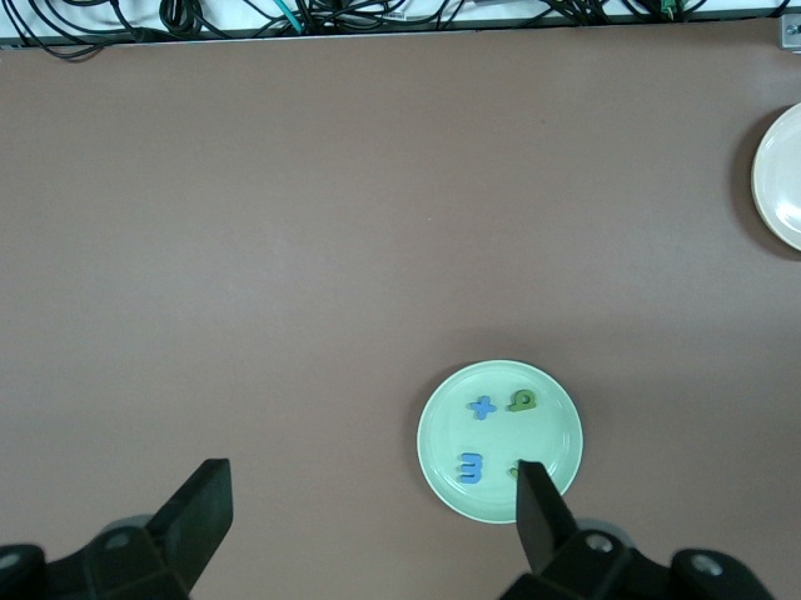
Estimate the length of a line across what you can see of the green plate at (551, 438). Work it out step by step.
Real span ≈ 20.3 cm
Opposite edges: (426, 480), (570, 398)
Span in pixels = sqrt((570 - 426)^2 + (480 - 398)^2) = 166 px
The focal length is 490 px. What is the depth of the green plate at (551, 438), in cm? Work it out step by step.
Depth = focal length * real span / span in pixels = 490 * 20.3 / 166 = 59.9 cm
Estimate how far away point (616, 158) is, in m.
0.62
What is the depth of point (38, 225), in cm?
62.3
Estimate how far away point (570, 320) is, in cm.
61.5
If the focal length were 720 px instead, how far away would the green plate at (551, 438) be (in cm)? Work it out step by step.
Depth = focal length * real span / span in pixels = 720 * 20.3 / 166 = 88.0 cm
